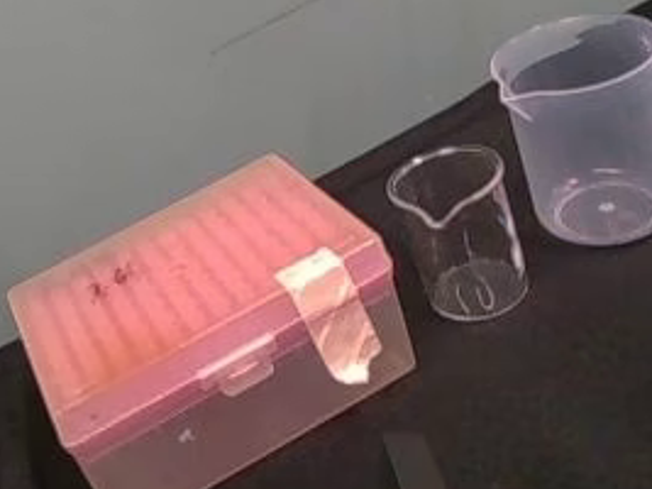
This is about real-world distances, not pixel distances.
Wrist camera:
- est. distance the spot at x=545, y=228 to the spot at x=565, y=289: 3.2 cm.
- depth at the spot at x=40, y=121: 64.9 cm.
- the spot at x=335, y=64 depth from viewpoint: 73.0 cm.
